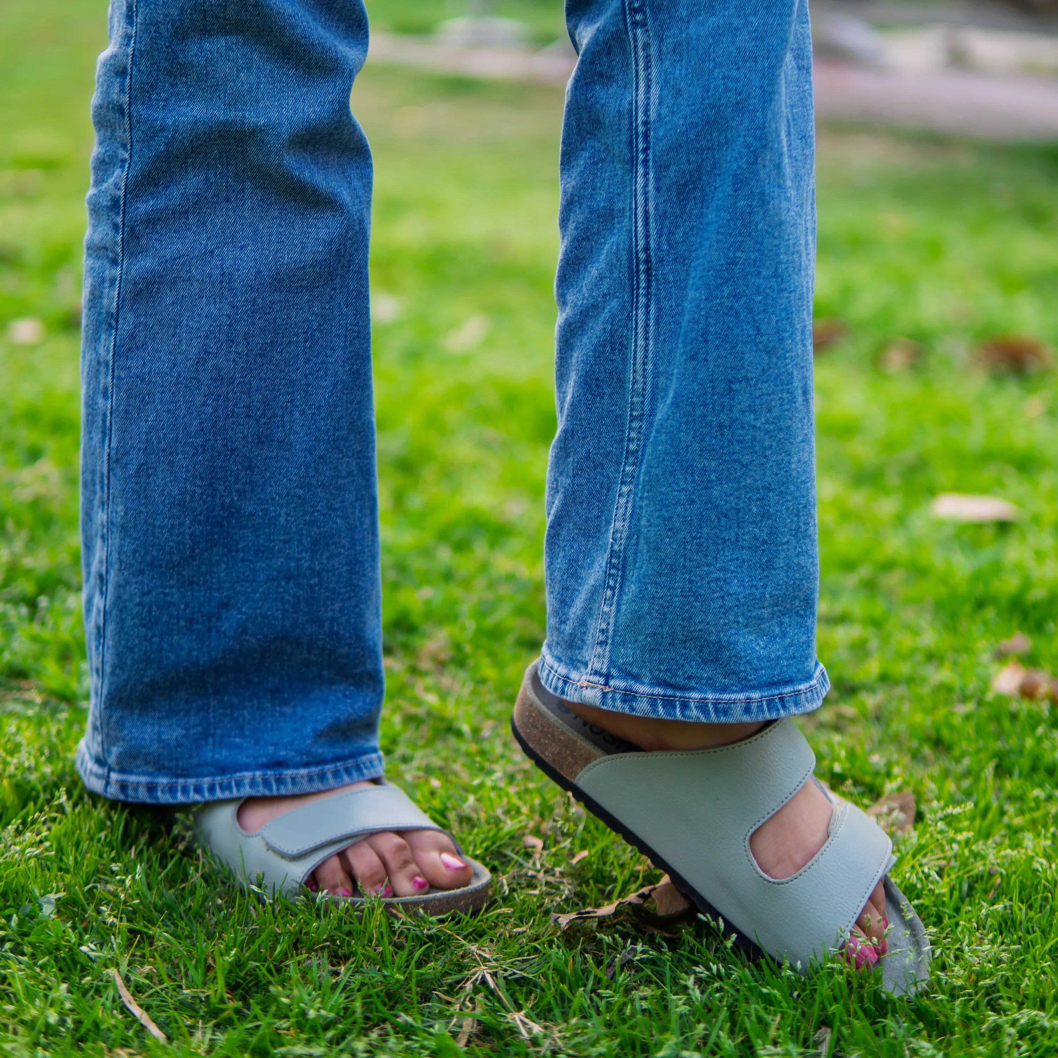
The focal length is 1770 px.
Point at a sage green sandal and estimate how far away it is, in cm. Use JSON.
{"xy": [721, 826], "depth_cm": 86.4}
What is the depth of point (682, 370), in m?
0.820
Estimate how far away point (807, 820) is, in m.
0.871
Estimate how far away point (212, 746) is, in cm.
92.1
